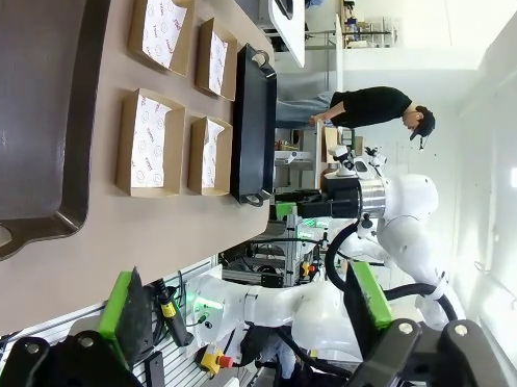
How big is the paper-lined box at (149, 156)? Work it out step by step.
Actual span ≈ 15.5 cm
Edges: (146, 196), (156, 94)
Span in the image = √((156 − 146)² + (196 − 94)²) = 102 px
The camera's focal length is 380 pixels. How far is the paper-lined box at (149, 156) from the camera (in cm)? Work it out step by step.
Distance from the camera = focal length × actual span / span in the image = 380 × 15.5 / 102 = 57.7 cm
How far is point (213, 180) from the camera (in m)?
0.779
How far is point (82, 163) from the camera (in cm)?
38.7
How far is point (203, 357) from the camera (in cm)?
103.3
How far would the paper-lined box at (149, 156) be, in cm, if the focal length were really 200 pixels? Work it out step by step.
Distance from the camera = focal length × actual span / span in the image = 200 × 15.5 / 102 = 30.4 cm
